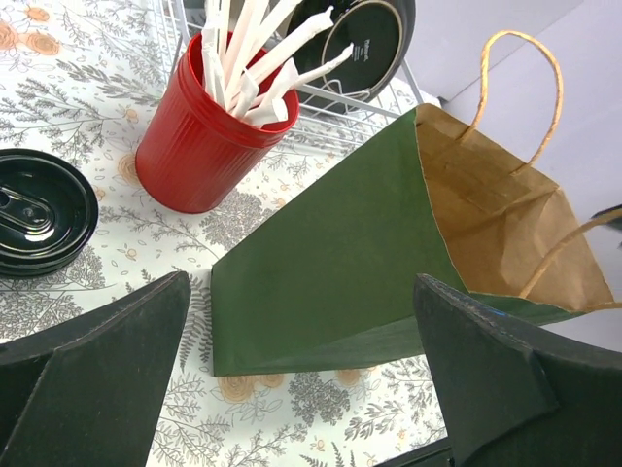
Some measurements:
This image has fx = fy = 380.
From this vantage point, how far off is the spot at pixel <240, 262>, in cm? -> Roughly 34.2 cm.
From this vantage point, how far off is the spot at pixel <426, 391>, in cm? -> Roughly 52.5 cm.
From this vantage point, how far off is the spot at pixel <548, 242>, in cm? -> Roughly 33.5 cm.
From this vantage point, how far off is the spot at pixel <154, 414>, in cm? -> Roughly 11.8 cm.
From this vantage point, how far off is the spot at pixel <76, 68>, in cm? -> Roughly 40.1 cm.
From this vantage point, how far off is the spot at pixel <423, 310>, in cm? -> Roughly 13.8 cm.
